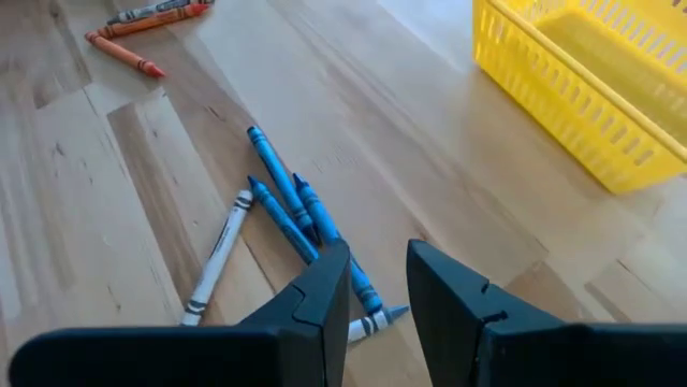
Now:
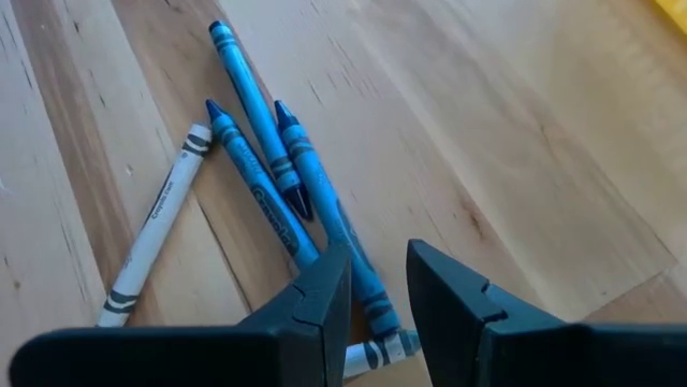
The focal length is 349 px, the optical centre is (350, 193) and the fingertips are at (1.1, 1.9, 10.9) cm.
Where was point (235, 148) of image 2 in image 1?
[269, 203]
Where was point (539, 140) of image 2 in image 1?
[460, 186]
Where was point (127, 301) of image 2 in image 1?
[200, 307]
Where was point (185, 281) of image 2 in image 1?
[238, 293]
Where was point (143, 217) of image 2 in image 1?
[209, 252]
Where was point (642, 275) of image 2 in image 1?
[529, 263]
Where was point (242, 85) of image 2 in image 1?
[271, 164]
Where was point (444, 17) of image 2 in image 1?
[397, 117]
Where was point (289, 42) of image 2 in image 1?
[299, 137]
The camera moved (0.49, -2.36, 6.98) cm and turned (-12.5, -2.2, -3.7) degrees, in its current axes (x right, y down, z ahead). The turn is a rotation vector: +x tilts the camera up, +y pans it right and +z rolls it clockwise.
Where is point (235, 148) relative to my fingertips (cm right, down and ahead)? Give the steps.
Match in image 1: (269, 203)
Lens distortion: small
Corrected for the turn = (269, 203) rotated by (12.5, 2.2, 3.7) degrees = (284, 121)
Disparity in x = 284 − 235 = 49 px
Pixels from centre = 284 − 350 = -66 px
Depth = (focal length × move right − pixels from centre × move ahead) / disparity = (349 × 0.49 − (-66) × 6.98) / 49 = (171.01 − (-460.68)) / 49 = 631.69 / 49 = 12.9 cm
Right of the camera = (x − centre x) × depth / focal length = (235 − 350) × 12.9 / 349 = -4.3 cm
Down from the camera = (y − centre y) × depth / focal length = (148 − 193) × 12.9 / 349 = -1.7 cm
From the fingertips = (right, down, depth) − fingertips = (-4.3, -1.7, 12.9) − (1.1, 1.9, 10.9) = (-5.4, -3.6, 2.0) cm
Between the fingers? no
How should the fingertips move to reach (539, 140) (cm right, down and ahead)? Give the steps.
Match in image 1: (460, 186)
Lens distortion: small
Corrected for the turn = (460, 186) rotated by (12.5, 2.2, 3.7) degrees = (481, 116)
Disparity in x = 481 − 539 = -58 px
Pixels from centre = 481 − 350 = 131 px
Depth = (focal length × move right − pixels from centre × move ahead) / disparity = (349 × 0.49 − 131 × 6.98) / (-58) = (171.01 − 914.38) / (-58) = -743.37 / (-58) = 12.8 cm
Right of the camera = (x − centre x) × depth / focal length = (539 − 350) × 12.8 / 349 = 6.9 cm
Down from the camera = (y − centre y) × depth / focal length = (140 − 193) × 12.8 / 349 = -1.9 cm
From the fingertips = (right, down, depth) − fingertips = (6.9, -1.9, 12.8) − (1.1, 1.9, 10.9) = (5.8, -3.8, 1.9) cm
Between the fingers? no
